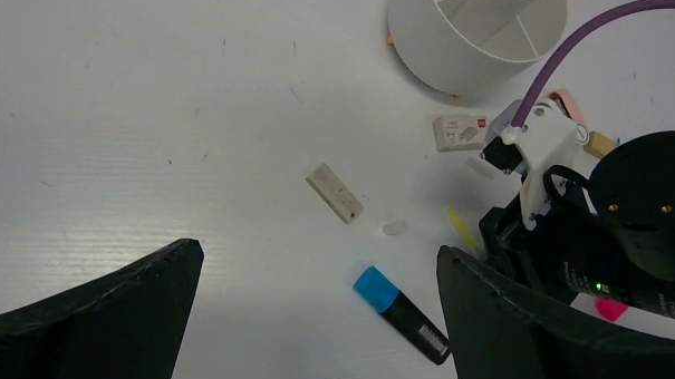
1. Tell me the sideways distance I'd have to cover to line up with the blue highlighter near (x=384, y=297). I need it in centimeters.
4.8 cm right, approximately.
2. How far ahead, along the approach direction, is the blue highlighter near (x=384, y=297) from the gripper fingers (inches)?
3.7 in more.
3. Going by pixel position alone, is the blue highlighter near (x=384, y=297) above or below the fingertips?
In the image, the blue highlighter near (x=384, y=297) is below the fingertips.
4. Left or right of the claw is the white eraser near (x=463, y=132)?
Right, that's it.
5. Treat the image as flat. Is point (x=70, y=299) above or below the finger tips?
Point (x=70, y=299) appears below the finger tips in the image.
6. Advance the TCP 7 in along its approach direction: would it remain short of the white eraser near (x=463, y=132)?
yes
